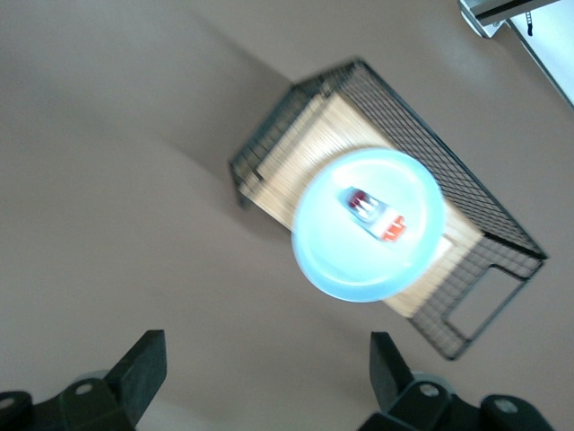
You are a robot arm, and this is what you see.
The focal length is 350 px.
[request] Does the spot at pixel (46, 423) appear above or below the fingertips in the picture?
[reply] In the picture, the spot at pixel (46, 423) is below the fingertips.
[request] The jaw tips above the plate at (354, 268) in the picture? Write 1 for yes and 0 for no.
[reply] 0.
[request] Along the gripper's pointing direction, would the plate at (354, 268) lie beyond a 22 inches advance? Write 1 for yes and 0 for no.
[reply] 0
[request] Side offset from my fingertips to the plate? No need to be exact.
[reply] Roughly 4 inches to the right for the plate.
